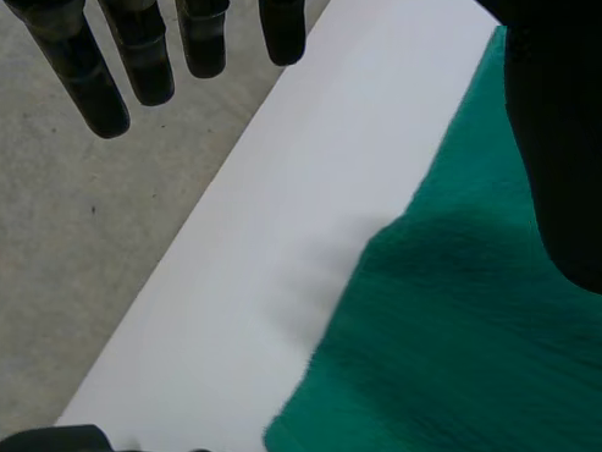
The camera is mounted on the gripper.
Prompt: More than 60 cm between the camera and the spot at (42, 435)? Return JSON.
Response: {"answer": false}

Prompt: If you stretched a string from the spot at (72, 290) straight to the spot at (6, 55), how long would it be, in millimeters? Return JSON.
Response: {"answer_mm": 265}

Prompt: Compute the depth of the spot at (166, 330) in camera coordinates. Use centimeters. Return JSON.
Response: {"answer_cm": 46.9}

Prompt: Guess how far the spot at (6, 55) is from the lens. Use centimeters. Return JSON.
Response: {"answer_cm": 50.6}

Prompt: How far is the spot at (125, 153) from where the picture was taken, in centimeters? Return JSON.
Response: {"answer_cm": 57.3}

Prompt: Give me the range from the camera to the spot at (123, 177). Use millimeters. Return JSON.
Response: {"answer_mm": 575}

